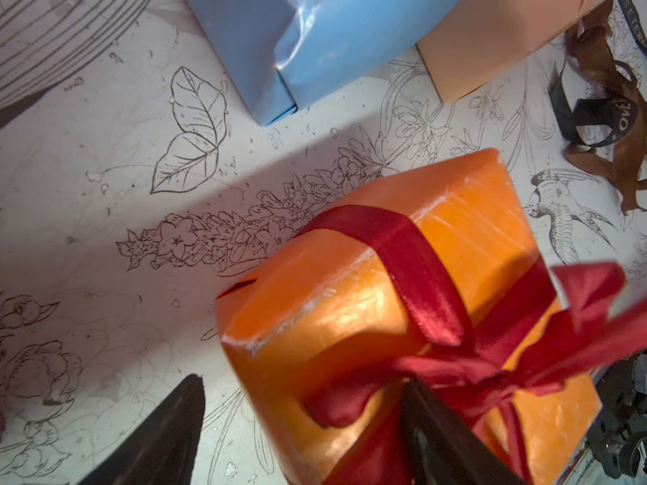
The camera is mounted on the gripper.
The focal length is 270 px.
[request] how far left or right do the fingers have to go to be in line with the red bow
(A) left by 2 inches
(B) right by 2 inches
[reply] B
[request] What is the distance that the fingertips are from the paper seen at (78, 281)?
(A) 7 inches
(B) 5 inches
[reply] B
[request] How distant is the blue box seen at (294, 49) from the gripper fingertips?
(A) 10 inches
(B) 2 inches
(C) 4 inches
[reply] C
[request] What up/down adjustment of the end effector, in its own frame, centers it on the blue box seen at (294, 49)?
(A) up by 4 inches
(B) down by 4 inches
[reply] A
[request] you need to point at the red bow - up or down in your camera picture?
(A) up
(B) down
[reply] A
